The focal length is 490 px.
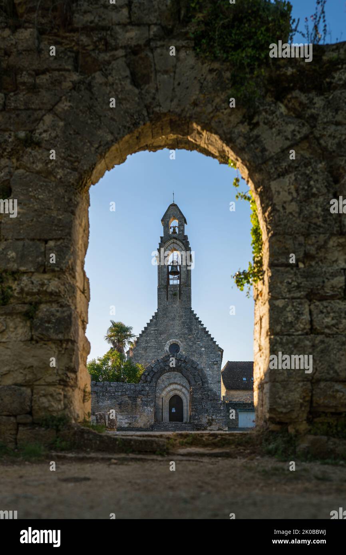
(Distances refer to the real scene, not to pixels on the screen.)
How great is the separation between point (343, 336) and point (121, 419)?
49.1 feet

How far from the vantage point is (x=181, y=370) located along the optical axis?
61.3 feet

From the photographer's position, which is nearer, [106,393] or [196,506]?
[196,506]

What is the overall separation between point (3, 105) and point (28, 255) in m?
1.78

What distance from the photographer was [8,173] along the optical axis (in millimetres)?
5316

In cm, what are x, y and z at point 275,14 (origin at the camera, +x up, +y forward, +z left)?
(291, 541, -114)

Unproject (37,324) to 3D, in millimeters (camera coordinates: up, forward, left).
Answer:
(-476, 4910, 1359)

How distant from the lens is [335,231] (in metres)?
5.09

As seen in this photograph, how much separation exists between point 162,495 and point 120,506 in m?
0.35

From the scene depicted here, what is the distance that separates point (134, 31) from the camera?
5.49m

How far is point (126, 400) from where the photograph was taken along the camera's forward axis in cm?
1883

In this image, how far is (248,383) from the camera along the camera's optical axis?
3381 cm

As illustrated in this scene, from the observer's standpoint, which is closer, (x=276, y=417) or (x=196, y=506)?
(x=196, y=506)

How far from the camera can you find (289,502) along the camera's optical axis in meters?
2.75

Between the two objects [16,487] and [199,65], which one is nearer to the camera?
[16,487]

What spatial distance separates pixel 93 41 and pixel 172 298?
2854cm

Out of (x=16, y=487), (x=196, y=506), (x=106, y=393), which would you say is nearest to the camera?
(x=196, y=506)

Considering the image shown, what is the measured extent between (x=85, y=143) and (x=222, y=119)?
5.02 ft

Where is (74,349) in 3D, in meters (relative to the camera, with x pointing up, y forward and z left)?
(-0.74, 4.96, 1.00)

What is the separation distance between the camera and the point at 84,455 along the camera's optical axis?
4.37 m

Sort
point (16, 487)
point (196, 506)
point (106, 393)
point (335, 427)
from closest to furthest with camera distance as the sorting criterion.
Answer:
1. point (196, 506)
2. point (16, 487)
3. point (335, 427)
4. point (106, 393)

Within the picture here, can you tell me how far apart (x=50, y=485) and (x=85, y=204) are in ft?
10.9

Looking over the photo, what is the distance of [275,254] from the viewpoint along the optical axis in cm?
507
